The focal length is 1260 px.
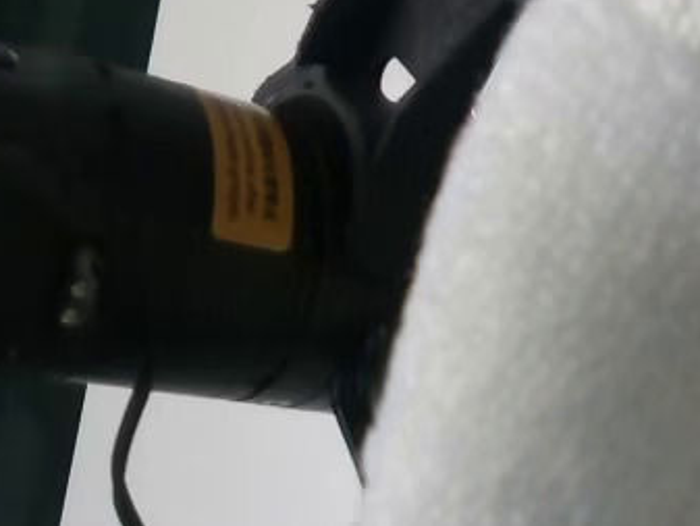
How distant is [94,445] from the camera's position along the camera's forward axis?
0.656 metres

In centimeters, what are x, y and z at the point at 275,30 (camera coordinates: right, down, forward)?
(-3.1, -9.6, 54.1)

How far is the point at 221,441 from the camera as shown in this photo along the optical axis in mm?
549

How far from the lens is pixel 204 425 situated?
1.846 feet

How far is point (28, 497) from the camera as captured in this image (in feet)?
6.609

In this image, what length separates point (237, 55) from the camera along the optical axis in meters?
0.566

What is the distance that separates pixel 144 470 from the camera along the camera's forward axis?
60.7 cm

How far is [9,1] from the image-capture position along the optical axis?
227.1 centimetres

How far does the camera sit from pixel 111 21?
6.437 feet

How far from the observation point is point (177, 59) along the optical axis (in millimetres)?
615
